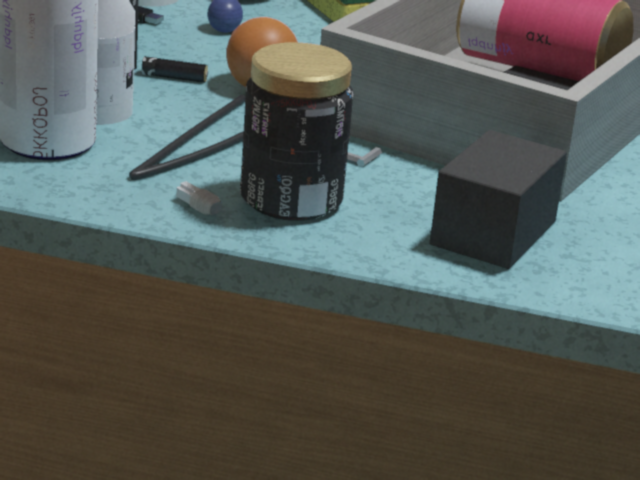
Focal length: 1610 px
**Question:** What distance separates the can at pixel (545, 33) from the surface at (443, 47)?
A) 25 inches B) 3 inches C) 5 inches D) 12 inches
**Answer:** C

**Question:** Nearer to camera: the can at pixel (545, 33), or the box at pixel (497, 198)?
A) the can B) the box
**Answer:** B

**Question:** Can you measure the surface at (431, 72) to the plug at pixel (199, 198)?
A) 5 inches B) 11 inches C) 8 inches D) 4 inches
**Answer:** C

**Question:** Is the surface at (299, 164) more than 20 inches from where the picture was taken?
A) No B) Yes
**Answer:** B

